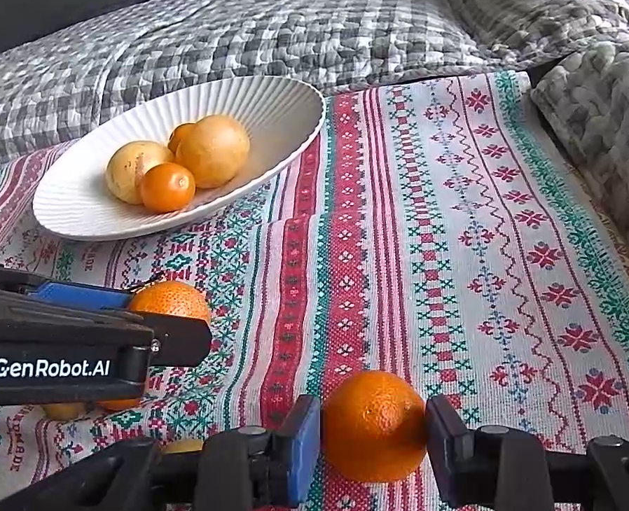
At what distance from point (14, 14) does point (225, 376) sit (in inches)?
43.56

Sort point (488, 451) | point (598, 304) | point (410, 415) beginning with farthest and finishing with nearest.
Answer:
point (598, 304) > point (410, 415) > point (488, 451)

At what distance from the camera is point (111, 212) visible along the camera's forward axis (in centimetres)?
33.2

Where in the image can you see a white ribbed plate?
(83,225)

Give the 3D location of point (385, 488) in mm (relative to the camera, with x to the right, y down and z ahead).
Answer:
(23, 81, 167)

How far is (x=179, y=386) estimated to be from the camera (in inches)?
8.60

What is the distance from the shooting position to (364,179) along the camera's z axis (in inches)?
12.70

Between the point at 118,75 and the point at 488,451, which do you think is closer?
the point at 488,451

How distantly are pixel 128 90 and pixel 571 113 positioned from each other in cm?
39.4

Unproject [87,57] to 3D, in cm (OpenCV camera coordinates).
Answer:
(-25.7, -22.2, 51.6)

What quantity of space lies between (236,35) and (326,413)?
0.424m

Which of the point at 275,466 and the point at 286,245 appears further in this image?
the point at 286,245

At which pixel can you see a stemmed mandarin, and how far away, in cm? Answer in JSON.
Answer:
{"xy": [170, 299], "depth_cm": 19.7}

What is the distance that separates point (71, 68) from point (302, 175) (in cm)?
34.7

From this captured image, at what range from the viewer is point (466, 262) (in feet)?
0.803

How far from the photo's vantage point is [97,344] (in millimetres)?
117

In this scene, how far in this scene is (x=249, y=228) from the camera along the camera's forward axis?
288 mm

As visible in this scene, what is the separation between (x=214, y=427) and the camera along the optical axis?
0.656ft

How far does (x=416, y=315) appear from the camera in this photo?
22.6cm
